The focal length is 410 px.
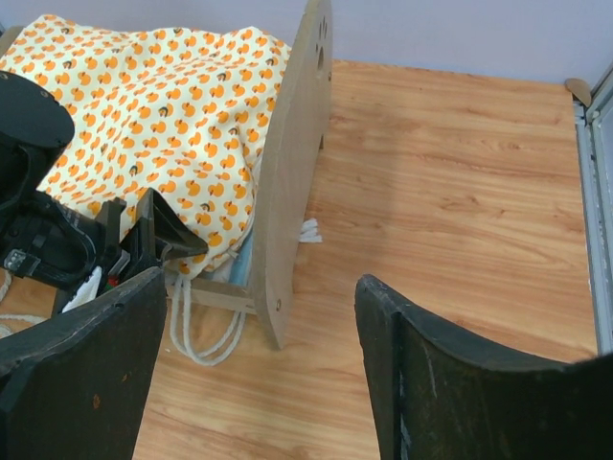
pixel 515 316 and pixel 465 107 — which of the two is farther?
pixel 465 107

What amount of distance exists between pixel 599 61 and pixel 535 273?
37.7 cm

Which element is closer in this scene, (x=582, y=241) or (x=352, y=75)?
(x=582, y=241)

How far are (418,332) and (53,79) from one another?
0.561 metres

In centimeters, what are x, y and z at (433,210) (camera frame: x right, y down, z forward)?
(17.4, -2.7, 58.3)

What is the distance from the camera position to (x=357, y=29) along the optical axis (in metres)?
0.699

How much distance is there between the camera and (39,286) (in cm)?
53.4

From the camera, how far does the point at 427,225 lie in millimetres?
571

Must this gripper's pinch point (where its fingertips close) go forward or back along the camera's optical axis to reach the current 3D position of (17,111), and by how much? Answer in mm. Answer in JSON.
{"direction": "forward", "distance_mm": 60}

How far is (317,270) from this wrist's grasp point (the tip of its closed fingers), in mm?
393

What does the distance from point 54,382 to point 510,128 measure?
0.710 m

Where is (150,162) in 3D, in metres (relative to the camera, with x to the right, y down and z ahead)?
(-0.158, -0.068, 0.404)

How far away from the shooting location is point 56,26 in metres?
0.542

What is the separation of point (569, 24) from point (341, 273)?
49.8 centimetres

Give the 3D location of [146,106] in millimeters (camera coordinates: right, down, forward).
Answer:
(-177, -136, 438)

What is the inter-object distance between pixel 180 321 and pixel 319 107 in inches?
12.27

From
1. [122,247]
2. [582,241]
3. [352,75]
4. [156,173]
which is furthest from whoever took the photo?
[352,75]

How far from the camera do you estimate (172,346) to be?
49.2 cm

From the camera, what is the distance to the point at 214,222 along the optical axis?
39.1 cm

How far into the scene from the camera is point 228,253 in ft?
1.347

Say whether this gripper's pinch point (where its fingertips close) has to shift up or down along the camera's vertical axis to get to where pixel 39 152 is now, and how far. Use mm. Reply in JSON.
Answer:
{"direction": "up", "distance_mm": 60}

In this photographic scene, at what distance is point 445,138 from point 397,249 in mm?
214

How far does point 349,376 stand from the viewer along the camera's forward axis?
0.474 m

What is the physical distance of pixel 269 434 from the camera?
0.443 metres

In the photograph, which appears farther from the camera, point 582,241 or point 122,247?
point 582,241

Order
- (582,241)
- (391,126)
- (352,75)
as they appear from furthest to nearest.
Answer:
(352,75) > (391,126) > (582,241)

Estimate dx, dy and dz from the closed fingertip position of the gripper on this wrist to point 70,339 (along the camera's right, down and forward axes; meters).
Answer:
(-0.031, 0.005, -0.068)
